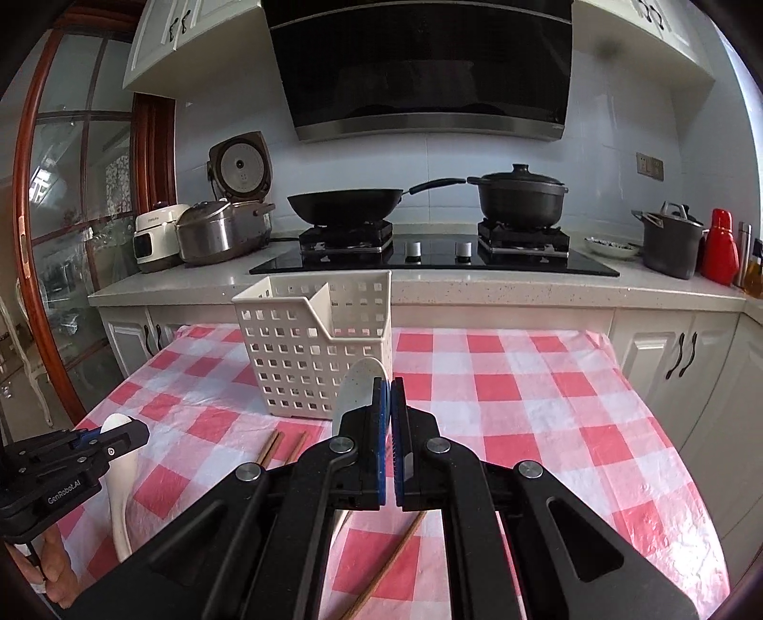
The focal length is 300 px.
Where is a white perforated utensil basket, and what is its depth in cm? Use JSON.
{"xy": [305, 325], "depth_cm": 26.3}
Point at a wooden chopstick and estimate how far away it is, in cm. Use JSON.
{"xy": [385, 569], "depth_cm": 15.2}
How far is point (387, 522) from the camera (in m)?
0.194
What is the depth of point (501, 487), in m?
0.068
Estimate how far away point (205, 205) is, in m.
0.723
